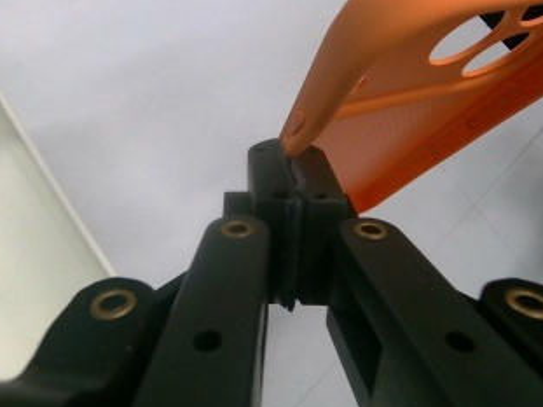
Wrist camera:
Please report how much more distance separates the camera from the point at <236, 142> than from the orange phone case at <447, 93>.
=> It's 17.6 centimeters farther away.
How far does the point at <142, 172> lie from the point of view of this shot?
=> About 27.2 centimeters.
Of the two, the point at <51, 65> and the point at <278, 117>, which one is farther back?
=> The point at <278, 117>.
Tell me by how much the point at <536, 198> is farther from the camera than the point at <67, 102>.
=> The point at <536, 198> is farther by 15.9 centimeters.
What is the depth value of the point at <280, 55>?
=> Its depth is about 36.3 centimeters.
